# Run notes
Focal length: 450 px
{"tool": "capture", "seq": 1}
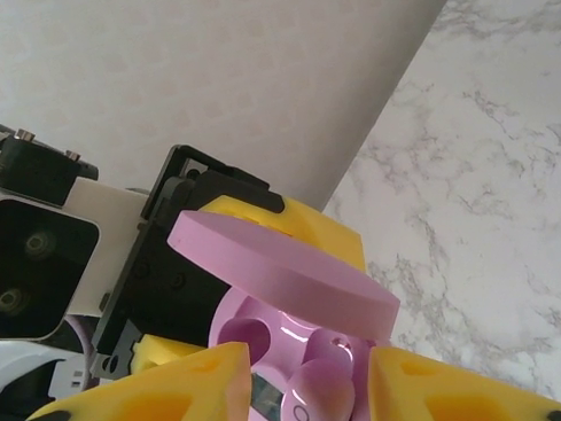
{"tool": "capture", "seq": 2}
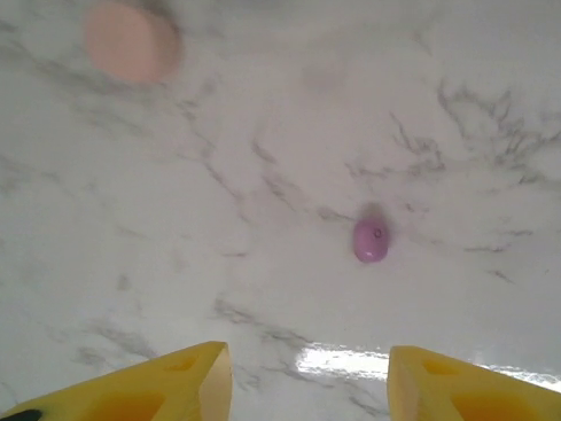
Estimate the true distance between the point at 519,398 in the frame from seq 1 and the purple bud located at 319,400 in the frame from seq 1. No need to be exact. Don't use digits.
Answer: Five centimetres
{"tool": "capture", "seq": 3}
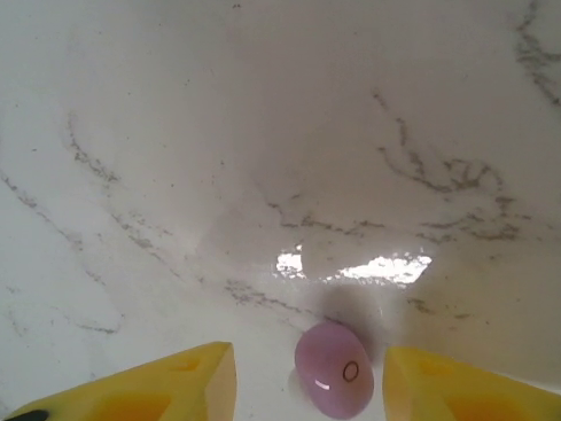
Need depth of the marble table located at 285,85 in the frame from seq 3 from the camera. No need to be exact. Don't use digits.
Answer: Eight centimetres
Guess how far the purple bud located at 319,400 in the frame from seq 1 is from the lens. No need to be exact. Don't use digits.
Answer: Ten centimetres
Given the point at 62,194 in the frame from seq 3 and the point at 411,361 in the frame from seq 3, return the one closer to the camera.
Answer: The point at 411,361 in the frame from seq 3
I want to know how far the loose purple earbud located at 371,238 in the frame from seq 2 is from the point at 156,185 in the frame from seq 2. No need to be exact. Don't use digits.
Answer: Fifteen centimetres
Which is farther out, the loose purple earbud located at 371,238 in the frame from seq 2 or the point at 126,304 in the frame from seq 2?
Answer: The point at 126,304 in the frame from seq 2
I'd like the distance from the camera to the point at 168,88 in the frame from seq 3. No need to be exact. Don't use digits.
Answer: Nine centimetres
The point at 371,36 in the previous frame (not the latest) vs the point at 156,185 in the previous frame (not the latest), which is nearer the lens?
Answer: The point at 371,36 in the previous frame (not the latest)
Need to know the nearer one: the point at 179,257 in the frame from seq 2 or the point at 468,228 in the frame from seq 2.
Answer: The point at 468,228 in the frame from seq 2
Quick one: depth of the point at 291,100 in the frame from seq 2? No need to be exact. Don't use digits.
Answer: Twenty-three centimetres
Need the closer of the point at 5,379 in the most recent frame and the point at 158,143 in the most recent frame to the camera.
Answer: The point at 158,143 in the most recent frame
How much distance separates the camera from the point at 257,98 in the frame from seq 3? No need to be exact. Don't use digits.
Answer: Nine centimetres
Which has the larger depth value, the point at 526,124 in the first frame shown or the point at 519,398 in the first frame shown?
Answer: The point at 526,124 in the first frame shown
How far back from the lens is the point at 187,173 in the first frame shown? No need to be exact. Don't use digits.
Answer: Eighteen centimetres
